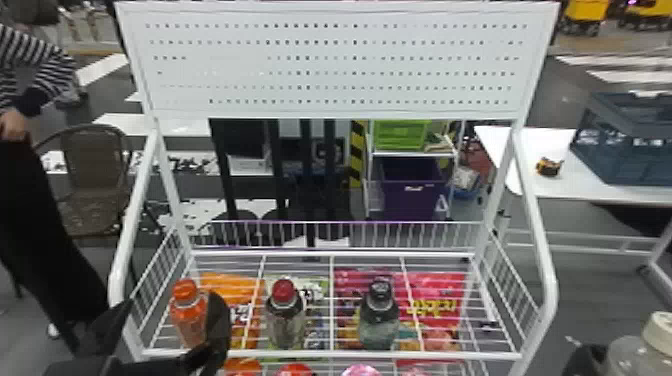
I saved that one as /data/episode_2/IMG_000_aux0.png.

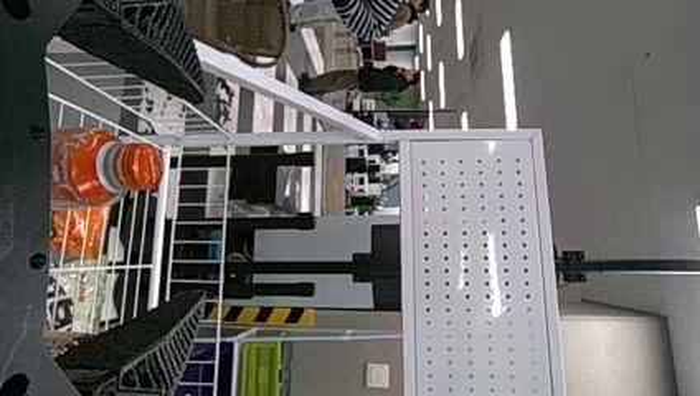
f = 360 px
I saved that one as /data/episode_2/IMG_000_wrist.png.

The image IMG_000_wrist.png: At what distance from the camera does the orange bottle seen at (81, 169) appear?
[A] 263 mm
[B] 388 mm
A
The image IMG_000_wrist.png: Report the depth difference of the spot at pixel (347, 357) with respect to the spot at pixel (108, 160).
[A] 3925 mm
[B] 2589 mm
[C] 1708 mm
C
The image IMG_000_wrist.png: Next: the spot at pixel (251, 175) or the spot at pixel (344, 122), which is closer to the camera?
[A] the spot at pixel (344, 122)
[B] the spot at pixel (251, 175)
A
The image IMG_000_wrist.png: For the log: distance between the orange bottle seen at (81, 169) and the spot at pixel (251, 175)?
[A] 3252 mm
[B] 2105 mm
B
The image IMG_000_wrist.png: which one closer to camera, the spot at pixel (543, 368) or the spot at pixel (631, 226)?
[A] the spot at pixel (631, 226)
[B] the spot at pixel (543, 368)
B
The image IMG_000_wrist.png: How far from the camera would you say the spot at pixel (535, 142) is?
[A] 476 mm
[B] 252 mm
A
